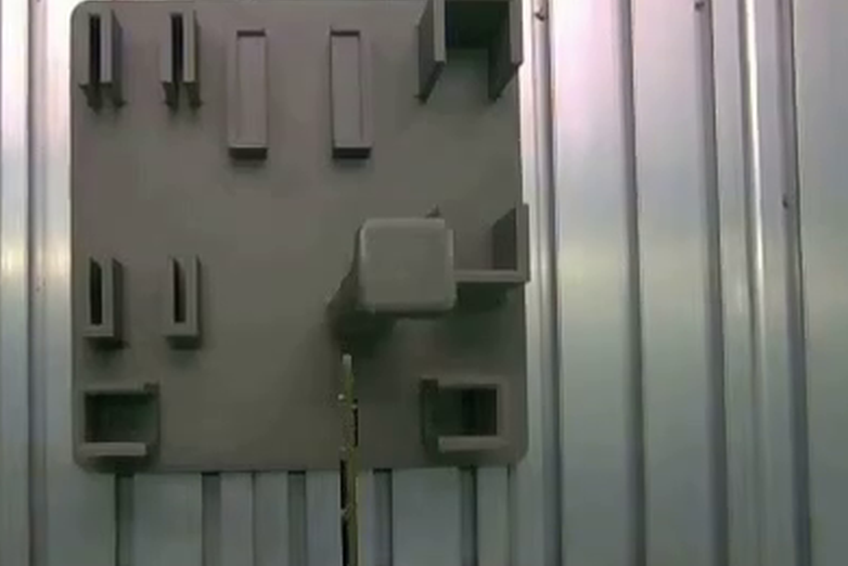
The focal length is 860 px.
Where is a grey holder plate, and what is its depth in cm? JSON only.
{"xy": [274, 150], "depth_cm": 39.4}
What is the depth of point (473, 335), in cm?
39.5
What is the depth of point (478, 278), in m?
0.35
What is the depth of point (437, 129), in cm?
39.7
